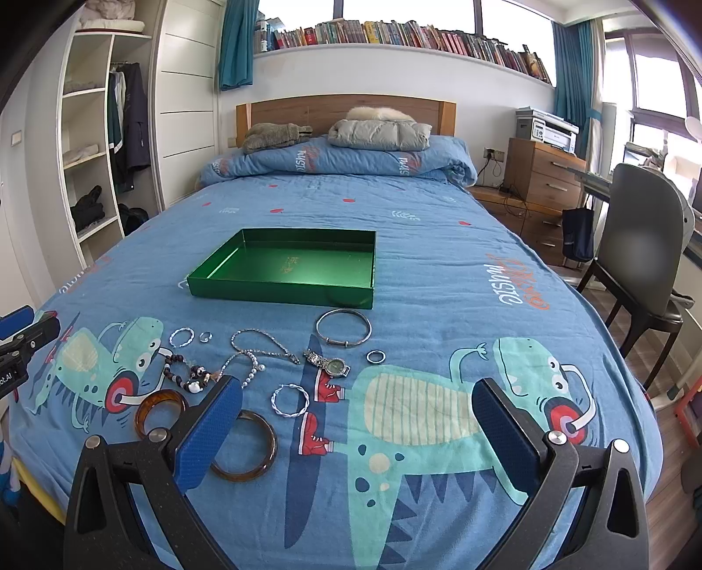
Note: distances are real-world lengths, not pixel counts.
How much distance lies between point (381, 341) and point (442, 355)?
77 mm

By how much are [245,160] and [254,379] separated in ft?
4.695

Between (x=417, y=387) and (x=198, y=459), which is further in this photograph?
(x=417, y=387)

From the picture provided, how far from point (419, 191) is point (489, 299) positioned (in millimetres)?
815

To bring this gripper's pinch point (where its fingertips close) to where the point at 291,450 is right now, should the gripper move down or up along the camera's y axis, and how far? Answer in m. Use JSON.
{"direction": "down", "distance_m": 0.101}

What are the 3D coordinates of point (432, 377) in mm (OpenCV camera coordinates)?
(84, 87, 284)

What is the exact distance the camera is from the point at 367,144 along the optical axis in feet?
4.054

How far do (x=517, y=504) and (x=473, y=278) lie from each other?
15.20 inches

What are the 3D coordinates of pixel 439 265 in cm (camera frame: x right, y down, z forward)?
(15.6, -6.3, 49.5)

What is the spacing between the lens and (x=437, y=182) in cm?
130.5

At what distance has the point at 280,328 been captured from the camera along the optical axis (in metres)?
0.340

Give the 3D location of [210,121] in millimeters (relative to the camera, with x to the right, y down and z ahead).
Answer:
(-1122, -1355, 1505)

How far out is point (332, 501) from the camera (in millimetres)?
179

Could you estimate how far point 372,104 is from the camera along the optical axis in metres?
1.468

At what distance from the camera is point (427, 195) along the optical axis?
103.3 centimetres

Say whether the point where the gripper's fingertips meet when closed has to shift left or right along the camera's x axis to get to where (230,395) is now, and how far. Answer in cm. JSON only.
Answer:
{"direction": "left", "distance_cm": 5.1}

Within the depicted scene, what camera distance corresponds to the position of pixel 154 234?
67.1 centimetres

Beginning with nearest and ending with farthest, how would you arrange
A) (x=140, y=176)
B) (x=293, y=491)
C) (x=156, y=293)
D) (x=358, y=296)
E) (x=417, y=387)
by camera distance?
(x=293, y=491)
(x=417, y=387)
(x=358, y=296)
(x=156, y=293)
(x=140, y=176)

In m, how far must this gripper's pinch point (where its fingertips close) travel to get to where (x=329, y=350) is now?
0.191

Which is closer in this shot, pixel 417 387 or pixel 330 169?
pixel 417 387

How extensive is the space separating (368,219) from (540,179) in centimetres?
141.7

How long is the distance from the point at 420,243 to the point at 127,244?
0.886 m

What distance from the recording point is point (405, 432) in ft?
0.765

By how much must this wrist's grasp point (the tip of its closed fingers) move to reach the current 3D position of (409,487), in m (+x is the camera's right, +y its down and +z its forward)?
(0.044, 0.126, 0.060)

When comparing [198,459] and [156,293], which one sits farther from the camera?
[156,293]

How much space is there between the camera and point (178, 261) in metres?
0.499

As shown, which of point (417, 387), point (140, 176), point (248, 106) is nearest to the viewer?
point (417, 387)
